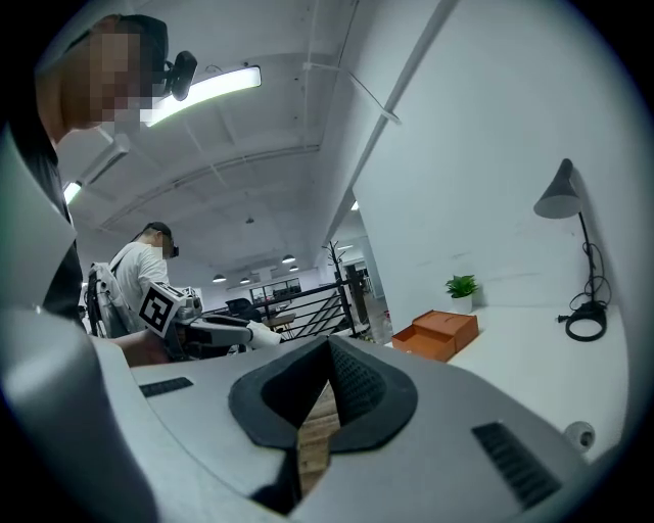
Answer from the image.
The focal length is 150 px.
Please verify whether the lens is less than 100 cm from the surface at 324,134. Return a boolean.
false

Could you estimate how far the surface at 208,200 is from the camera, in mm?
2950

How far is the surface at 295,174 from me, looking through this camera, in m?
3.124

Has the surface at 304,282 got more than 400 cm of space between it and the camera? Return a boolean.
true

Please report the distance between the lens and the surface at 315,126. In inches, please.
77.9

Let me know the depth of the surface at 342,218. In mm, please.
2835

